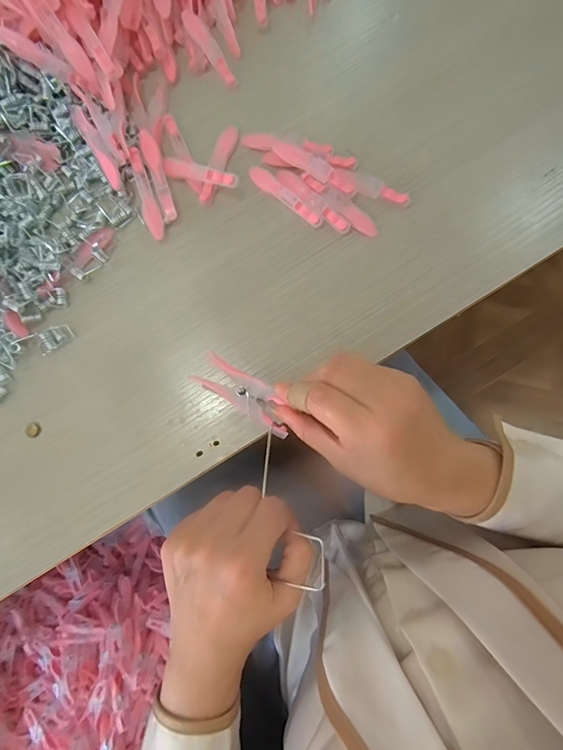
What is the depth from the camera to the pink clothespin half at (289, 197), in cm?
32.1
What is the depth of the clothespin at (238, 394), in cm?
27.0
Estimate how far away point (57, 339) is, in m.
0.30
